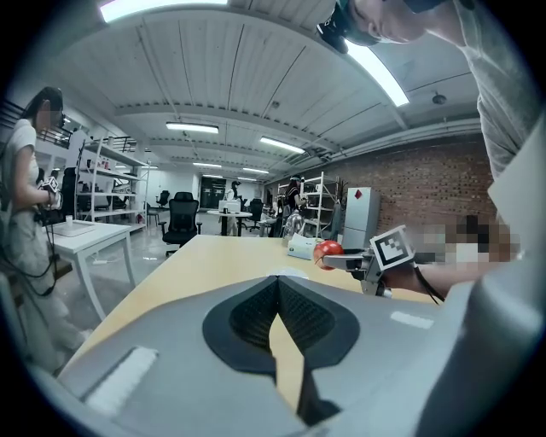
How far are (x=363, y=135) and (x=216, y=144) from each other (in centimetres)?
422.5

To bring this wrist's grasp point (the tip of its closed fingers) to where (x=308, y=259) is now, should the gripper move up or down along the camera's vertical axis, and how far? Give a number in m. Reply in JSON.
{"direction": "down", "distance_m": 0.173}

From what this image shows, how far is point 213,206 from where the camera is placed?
5.218 m

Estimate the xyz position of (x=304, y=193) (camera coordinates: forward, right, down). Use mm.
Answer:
(4239, 1021, -750)

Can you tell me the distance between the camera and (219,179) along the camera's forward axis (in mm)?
5128

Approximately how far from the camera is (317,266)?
1.811ft

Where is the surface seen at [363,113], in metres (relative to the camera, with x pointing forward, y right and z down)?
(1.718, 1.664, -1.882)

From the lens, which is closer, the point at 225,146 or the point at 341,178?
the point at 341,178

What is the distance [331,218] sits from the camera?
335.5 centimetres

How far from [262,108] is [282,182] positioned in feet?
11.340

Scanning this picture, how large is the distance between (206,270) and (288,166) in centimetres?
515.8

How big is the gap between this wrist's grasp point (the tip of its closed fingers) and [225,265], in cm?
45.9

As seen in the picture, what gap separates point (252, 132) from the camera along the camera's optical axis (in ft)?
9.926

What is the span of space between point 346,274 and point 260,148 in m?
4.424

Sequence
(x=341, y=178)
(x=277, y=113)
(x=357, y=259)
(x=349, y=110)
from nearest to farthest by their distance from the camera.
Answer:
(x=357, y=259) < (x=349, y=110) < (x=277, y=113) < (x=341, y=178)

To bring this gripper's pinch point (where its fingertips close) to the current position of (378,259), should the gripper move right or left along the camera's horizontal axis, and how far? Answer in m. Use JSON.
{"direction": "right", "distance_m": 0.188}

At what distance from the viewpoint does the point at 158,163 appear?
413.1 cm

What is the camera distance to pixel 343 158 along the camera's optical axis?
310.5 centimetres

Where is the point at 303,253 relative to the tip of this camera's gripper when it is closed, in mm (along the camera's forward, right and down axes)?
(523, 142, 138)

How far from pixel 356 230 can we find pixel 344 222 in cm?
83.9

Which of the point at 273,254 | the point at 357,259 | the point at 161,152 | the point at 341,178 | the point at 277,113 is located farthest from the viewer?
the point at 161,152

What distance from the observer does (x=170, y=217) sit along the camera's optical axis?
1.780 metres

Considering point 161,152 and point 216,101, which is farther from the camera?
point 161,152

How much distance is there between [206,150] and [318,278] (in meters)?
5.118

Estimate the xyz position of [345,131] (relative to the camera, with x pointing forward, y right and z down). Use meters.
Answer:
(2.436, 1.661, -1.931)

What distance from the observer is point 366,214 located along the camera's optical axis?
2.120 meters

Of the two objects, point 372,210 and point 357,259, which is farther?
point 372,210
